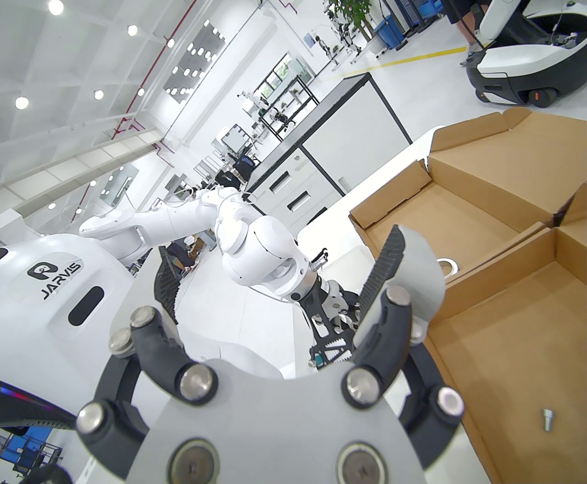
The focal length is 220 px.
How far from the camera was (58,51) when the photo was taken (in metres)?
3.25

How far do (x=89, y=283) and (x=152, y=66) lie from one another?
6.82m

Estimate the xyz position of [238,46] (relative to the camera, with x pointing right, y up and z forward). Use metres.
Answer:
(-1.009, 4.506, 5.143)

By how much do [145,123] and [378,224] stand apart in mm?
7187

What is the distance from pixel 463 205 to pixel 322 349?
40.3 cm

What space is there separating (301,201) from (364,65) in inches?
188.47

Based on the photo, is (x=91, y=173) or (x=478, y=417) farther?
(x=91, y=173)

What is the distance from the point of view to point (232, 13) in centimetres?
489.0

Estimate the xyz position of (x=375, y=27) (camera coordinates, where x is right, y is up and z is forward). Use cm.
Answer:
(164.1, 352.5, 352.5)

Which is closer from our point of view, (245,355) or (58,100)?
(245,355)

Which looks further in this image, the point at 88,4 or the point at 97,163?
the point at 97,163

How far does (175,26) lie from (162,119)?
2147mm

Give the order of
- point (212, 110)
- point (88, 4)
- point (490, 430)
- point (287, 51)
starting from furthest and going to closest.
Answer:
point (212, 110) > point (287, 51) > point (88, 4) > point (490, 430)

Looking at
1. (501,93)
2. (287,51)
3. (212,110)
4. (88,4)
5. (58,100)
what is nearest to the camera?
(501,93)

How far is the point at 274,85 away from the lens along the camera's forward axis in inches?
216.73

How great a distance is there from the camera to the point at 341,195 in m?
1.05

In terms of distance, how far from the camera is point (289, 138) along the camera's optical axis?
3.668 feet

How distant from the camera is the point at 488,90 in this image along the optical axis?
132.5cm

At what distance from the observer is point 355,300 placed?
36.5cm

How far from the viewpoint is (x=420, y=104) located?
7.080ft

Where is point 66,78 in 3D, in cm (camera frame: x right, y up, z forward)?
(-380.8, 277.5, 365.7)

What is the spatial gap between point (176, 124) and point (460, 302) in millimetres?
7030

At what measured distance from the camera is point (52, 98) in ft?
12.21
